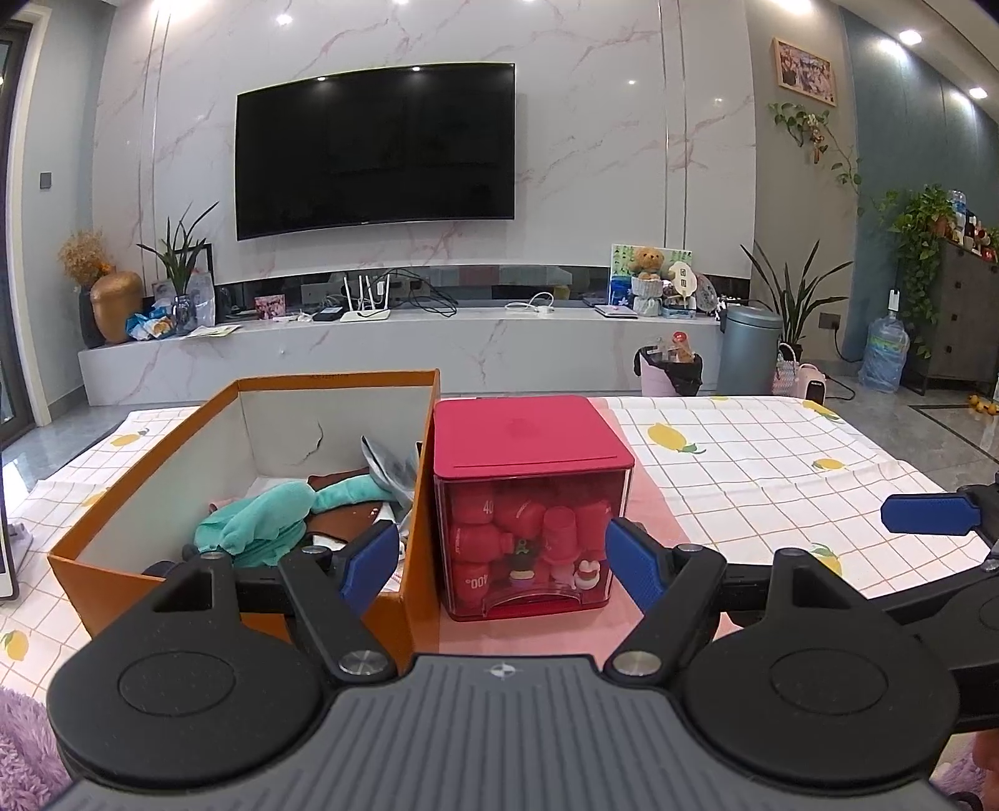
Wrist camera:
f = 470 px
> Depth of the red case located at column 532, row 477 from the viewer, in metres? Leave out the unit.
0.256
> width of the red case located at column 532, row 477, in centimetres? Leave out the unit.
11.3
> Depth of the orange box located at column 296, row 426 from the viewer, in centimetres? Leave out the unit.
42.8
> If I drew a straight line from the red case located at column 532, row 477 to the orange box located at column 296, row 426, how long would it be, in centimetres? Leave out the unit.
27.9
